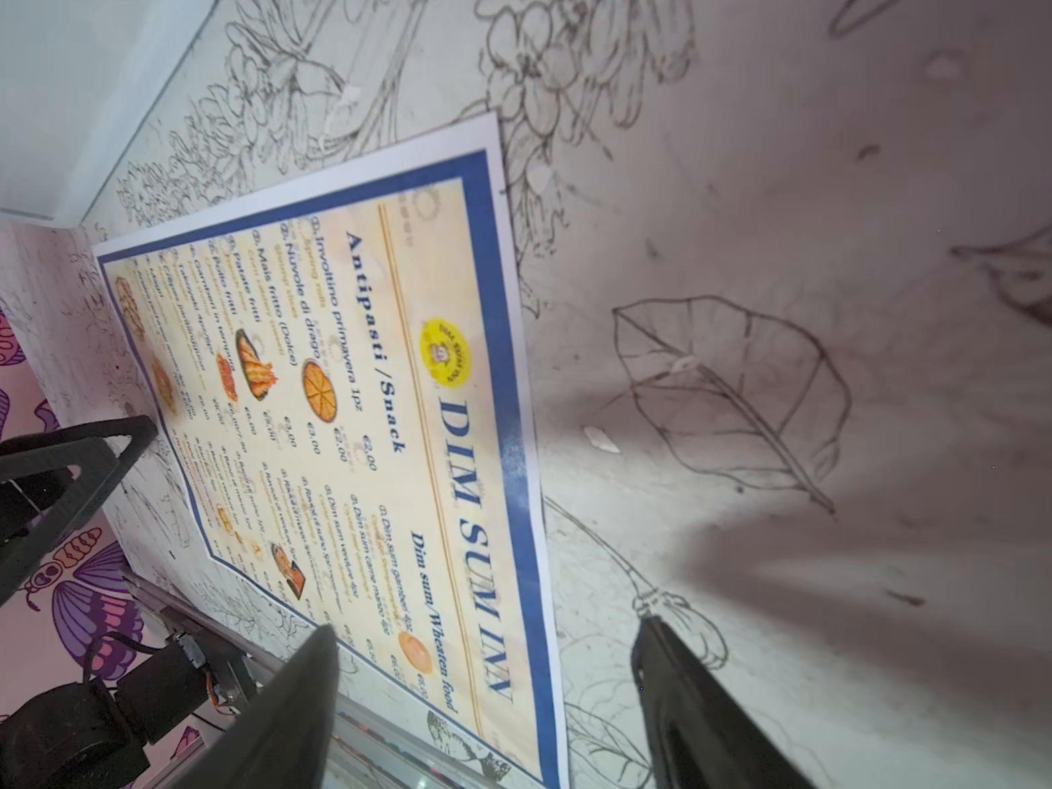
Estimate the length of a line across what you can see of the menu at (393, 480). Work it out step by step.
Physical size ≈ 21.1 cm
Edge pixels: (293, 181), (482, 742)
Apparent size = sqrt((482 - 293)^2 + (742 - 181)^2) = 592 px
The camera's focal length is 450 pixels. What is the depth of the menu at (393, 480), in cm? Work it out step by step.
Distance from the camera = focal length * physical size / apparent size = 450 * 21.1 / 592 = 16.0 cm
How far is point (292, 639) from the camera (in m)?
0.292
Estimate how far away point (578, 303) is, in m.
0.099
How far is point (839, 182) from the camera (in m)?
0.068
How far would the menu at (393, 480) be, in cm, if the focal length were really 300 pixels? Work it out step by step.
Distance from the camera = focal length * physical size / apparent size = 300 * 21.1 / 592 = 10.7 cm
